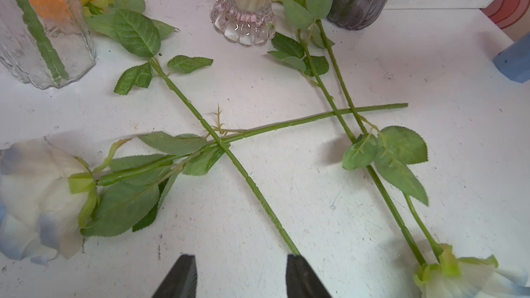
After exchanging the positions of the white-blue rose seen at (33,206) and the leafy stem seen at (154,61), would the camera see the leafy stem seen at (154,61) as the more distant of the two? no
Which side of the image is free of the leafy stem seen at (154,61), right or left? right
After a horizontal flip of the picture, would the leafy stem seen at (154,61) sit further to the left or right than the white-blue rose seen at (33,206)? left
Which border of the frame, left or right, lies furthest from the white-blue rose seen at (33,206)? right
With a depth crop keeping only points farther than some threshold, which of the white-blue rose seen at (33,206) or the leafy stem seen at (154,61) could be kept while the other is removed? the leafy stem
